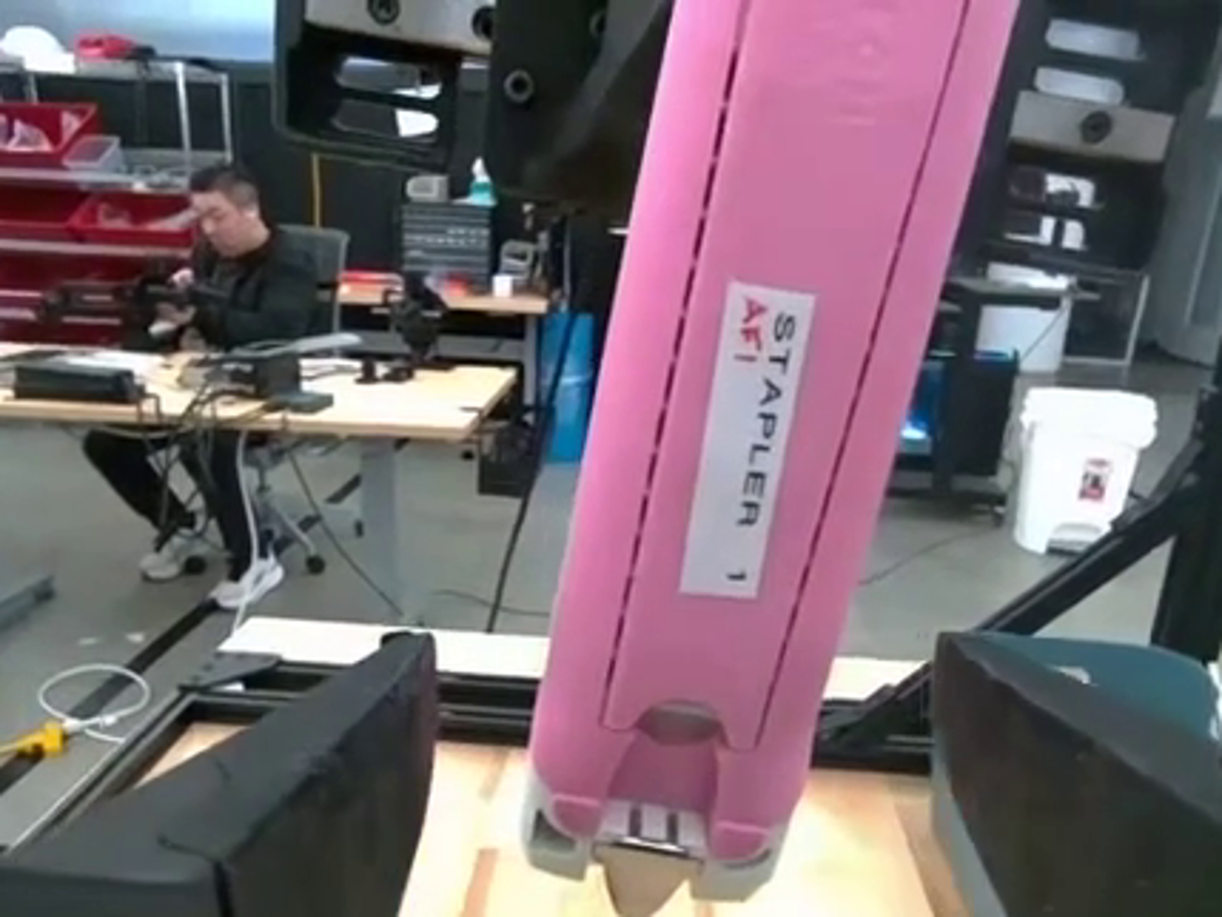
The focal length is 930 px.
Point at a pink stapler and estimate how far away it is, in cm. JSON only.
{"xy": [821, 98], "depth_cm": 9.8}
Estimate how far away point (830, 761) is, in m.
0.69
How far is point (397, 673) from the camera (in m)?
0.09
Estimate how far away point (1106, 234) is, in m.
0.20
